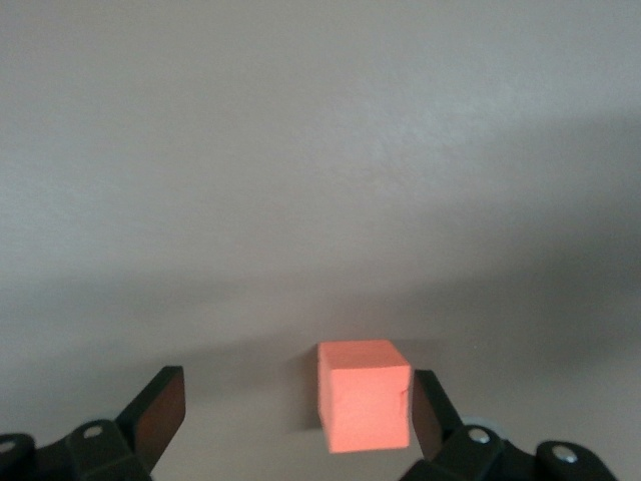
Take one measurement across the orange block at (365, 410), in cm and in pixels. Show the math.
Real span ≈ 8.1 cm
Edges: (365, 341), (365, 450)
Span in pixels = 450 − 341 = 109 px
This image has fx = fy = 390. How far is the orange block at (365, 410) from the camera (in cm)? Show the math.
Distance from the camera = focal length × real span ÷ span in pixels = 390 × 8.1 ÷ 109 = 29.0 cm
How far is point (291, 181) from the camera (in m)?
0.310
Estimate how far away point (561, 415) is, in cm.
35.9
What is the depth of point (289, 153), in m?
0.308
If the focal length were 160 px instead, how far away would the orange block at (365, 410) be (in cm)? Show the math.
Distance from the camera = focal length × real span ÷ span in pixels = 160 × 8.1 ÷ 109 = 11.9 cm
